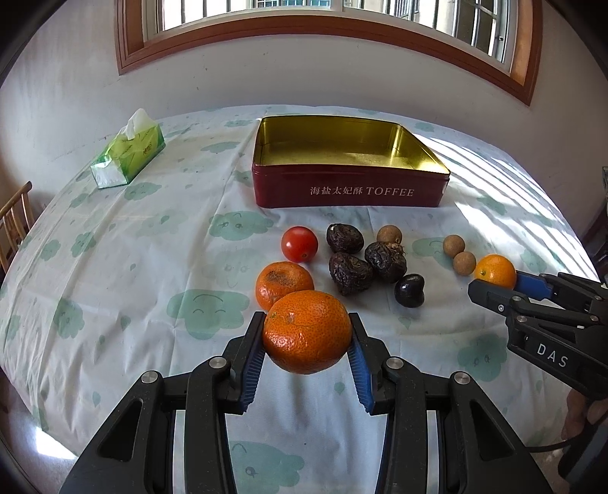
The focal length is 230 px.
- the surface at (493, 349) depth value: 15 cm
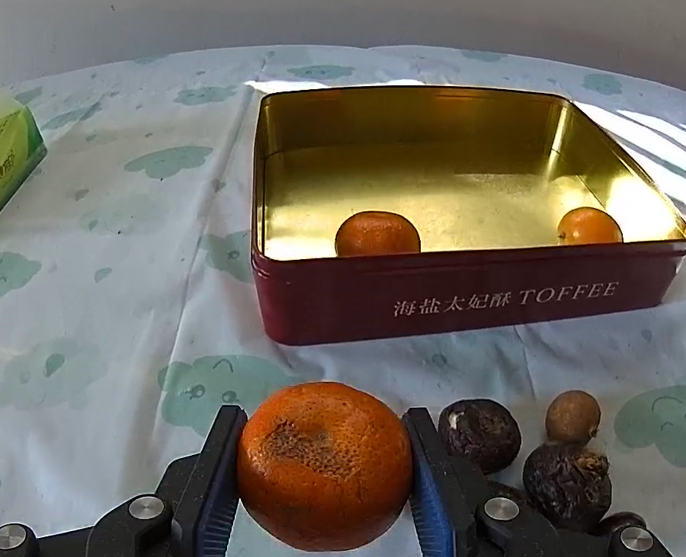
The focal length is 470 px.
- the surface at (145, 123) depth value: 39 cm
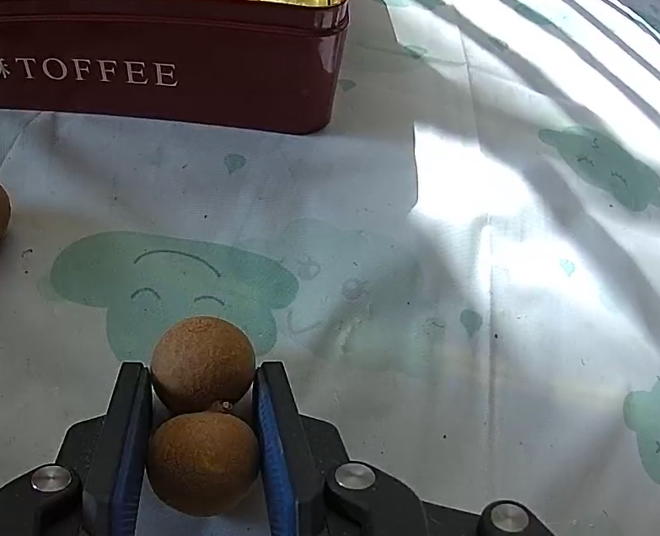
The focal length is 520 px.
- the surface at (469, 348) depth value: 15 cm
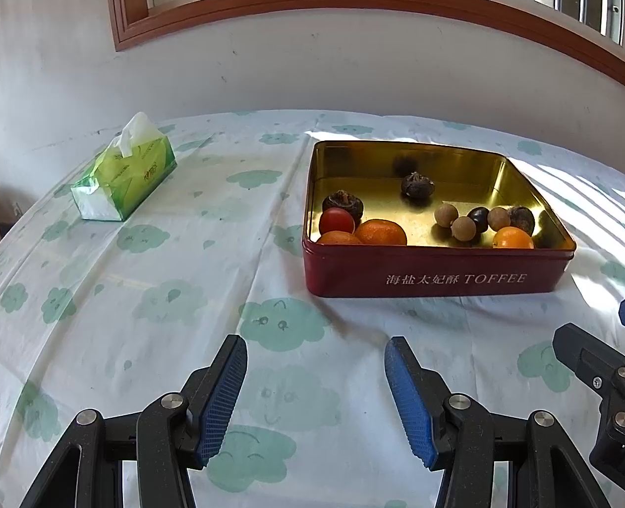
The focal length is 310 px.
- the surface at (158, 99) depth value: 70 cm
